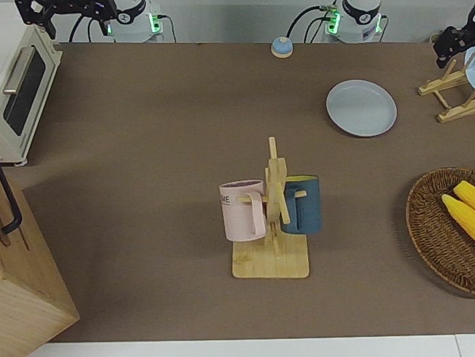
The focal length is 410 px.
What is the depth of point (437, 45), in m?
0.794
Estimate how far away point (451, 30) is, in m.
0.760
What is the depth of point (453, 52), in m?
0.794
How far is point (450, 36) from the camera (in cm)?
76.1
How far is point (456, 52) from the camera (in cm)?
79.2
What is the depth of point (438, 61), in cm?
83.1
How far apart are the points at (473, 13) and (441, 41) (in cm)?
7.3
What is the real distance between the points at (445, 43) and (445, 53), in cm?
2.2
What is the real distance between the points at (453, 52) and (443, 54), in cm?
2.3
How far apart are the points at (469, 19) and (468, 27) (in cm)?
1.4
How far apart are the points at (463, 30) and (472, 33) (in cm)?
1.8
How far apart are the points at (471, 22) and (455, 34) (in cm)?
3.3
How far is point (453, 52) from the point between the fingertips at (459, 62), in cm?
7.4
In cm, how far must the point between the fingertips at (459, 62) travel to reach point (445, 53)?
9.0
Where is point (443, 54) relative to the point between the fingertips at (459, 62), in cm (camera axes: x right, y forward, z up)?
-6.5, -6.4, 0.8
